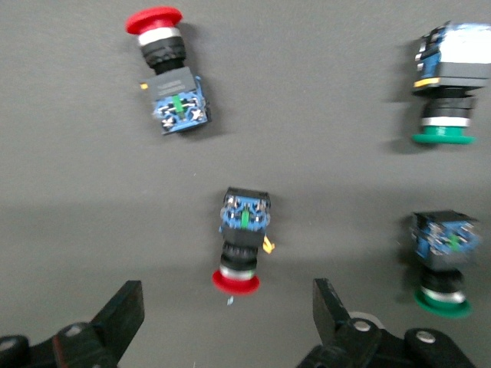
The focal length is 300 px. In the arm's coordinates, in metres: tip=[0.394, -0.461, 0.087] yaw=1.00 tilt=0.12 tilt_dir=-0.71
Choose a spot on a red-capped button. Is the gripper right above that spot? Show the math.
Red-capped button: at (242, 244)
Spot straight below the gripper: (235, 254)
Error right in the picture ≈ 0.006 m
Error up in the picture ≈ 0.007 m
Picture right, in the arm's axes = (cos(yaw), sin(yaw)) = (cos(1.00), sin(1.00)) = (0.540, 0.841)
Picture up, in the arm's axes = (-sin(yaw), cos(yaw)) = (-0.841, 0.540)
Move = error right × picture right + error up × picture up = 0.006 × (0.540, 0.841) + 0.007 × (-0.841, 0.540) = (-0.003, 0.009) m
Target = tip + move = (0.394, -0.461) + (-0.003, 0.009) = (0.391, -0.452) m
Length of the move = √((-0.003)² + 0.009²) = 0.009 m
Lined up (within 0.02 m)? 0.009 < 0.02, so yes
